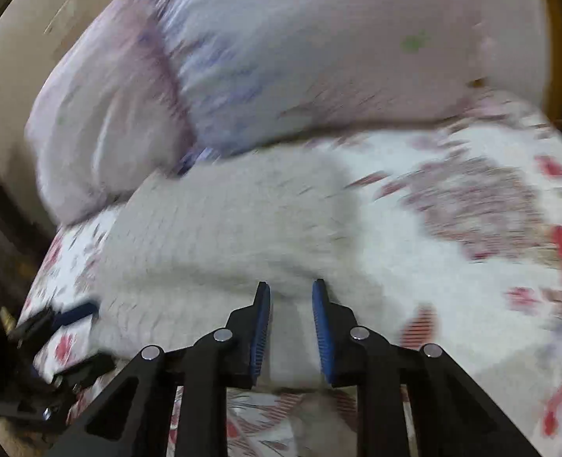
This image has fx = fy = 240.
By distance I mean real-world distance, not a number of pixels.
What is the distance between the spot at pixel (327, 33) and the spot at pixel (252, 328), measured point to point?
about 0.249 meters
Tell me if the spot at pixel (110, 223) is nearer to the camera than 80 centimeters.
yes
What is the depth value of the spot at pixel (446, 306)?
about 0.117 meters
